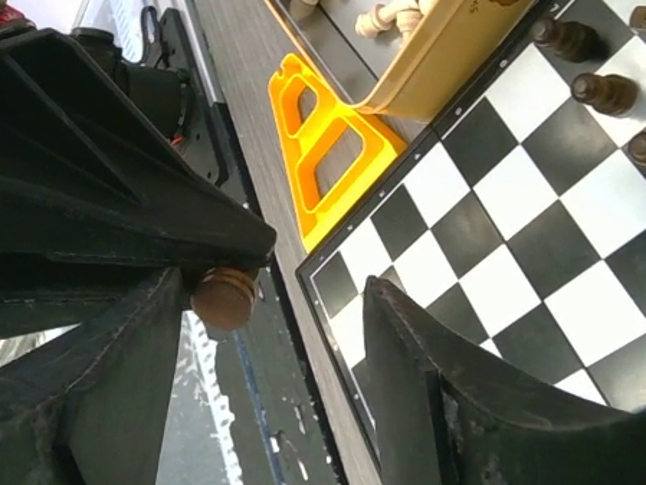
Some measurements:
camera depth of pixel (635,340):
25 centimetres
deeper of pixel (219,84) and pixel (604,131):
pixel (219,84)
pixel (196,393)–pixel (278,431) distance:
12 centimetres
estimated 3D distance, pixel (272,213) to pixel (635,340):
27 centimetres
